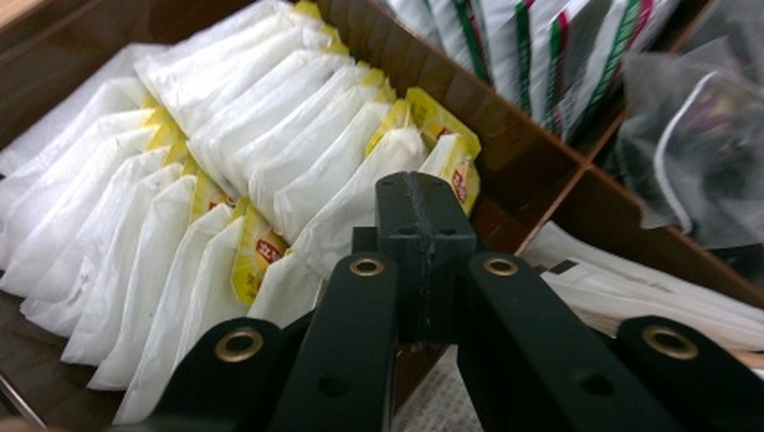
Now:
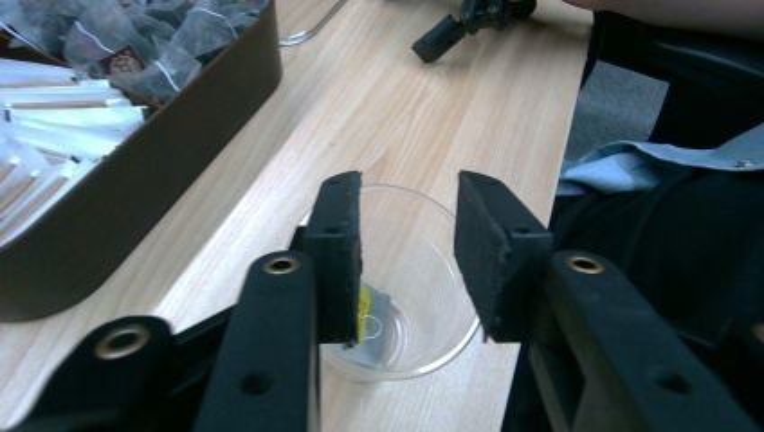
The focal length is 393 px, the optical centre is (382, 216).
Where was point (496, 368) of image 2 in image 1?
out of view
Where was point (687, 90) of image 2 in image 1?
out of view
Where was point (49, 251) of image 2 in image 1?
out of view
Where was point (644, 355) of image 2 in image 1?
on the gripper
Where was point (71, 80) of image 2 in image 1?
out of view
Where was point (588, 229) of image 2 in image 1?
out of view
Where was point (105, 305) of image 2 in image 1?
out of view
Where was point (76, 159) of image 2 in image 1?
out of view
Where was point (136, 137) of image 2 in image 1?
out of view
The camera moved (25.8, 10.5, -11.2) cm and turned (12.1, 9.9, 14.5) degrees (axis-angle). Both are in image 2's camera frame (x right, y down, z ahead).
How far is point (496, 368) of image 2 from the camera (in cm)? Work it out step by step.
Same point in image 1: out of view, so can't triangulate
Depth ~ 21.4 cm
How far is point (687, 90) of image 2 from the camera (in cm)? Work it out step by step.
Same point in image 1: out of view, so can't triangulate
Depth ~ 36.7 cm
